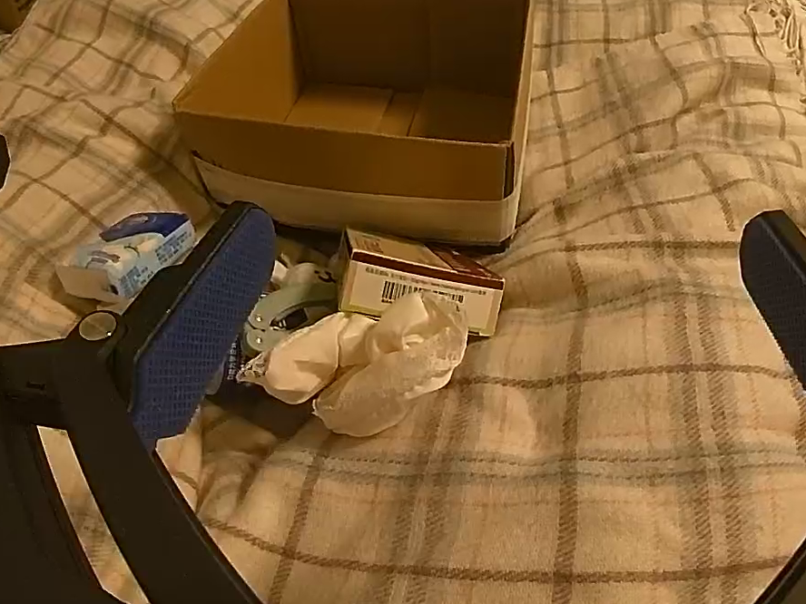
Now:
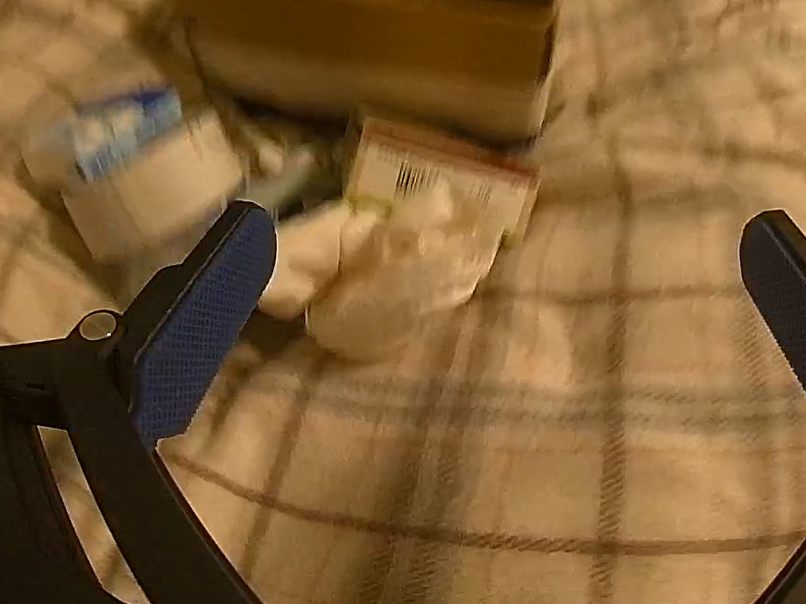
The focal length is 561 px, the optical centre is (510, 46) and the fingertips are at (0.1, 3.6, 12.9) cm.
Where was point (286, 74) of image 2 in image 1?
[283, 199]
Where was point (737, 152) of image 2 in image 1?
[686, 244]
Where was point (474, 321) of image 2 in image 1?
[453, 403]
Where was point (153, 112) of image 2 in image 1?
[171, 235]
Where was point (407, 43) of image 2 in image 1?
[388, 166]
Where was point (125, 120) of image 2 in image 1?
[147, 242]
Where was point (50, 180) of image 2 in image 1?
[84, 295]
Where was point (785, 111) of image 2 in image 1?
[737, 198]
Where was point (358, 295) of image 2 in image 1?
[355, 387]
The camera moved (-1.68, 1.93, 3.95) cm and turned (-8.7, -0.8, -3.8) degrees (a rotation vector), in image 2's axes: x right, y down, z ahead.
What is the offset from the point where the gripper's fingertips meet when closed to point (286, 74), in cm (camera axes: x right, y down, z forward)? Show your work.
Same point in image 1: (283, 199)
Lens distortion: too large to triangulate
Estimated depth ~ 29.7 cm
Right of the camera ~ -12.6 cm
Down from the camera ~ 1.6 cm
Offset = (right, down, depth) - fingertips = (-12.6, 1.6, 29.7) - (0.1, 3.6, 12.9) = (-12.7, -2.0, 16.8) cm
Between the fingers? no
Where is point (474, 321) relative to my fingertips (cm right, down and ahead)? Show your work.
Same point in image 1: (453, 403)
Lens distortion: too large to triangulate
Estimated depth ~ 17.8 cm
Right of the camera ~ -1.3 cm
Down from the camera ~ 9.6 cm
Offset = (right, down, depth) - fingertips = (-1.3, 9.6, 17.8) - (0.1, 3.6, 12.9) = (-1.4, 6.0, 4.9) cm
Between the fingers? no
